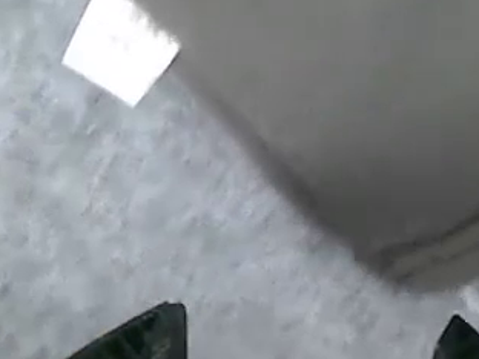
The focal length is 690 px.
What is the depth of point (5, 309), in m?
0.171
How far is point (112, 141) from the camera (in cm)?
14.9
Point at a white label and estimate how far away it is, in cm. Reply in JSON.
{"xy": [118, 49], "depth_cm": 13.9}
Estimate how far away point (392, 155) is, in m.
0.145
